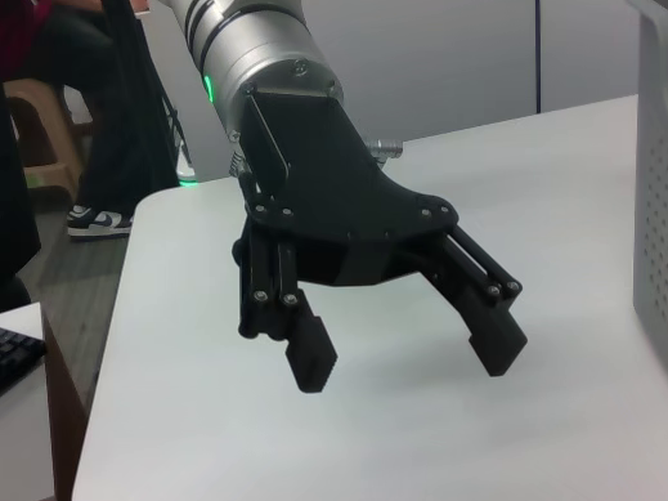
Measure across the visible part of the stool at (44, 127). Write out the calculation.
Physical span: about 33.2 cm
Opposite edges: (32, 78), (58, 186)
Apparent span = sqrt((58 - 32)^2 + (186 - 78)^2) = 111 px
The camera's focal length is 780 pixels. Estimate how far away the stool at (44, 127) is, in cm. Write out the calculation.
Distance = focal length * physical span / apparent span = 780 * 33.2 / 111 = 233.3 cm
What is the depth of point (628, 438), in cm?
40.1
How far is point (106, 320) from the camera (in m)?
1.90
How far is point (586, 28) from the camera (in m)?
0.81
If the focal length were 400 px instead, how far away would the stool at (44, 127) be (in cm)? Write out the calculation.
Distance = focal length * physical span / apparent span = 400 * 33.2 / 111 = 119.6 cm
